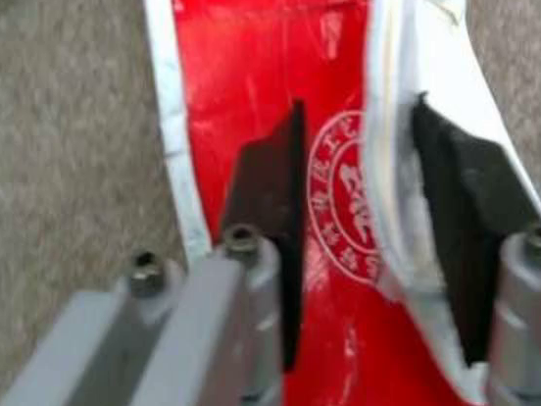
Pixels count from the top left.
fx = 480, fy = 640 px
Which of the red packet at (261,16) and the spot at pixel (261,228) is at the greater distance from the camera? the red packet at (261,16)
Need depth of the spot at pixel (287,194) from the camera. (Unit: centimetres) 9.8 cm
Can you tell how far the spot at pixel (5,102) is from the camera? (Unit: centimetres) 14.7 cm
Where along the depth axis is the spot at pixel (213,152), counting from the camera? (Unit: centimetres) 14.1 cm
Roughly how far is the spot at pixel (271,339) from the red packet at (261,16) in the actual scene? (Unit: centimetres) 8.4 cm
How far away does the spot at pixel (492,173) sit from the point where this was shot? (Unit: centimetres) 9.8 cm
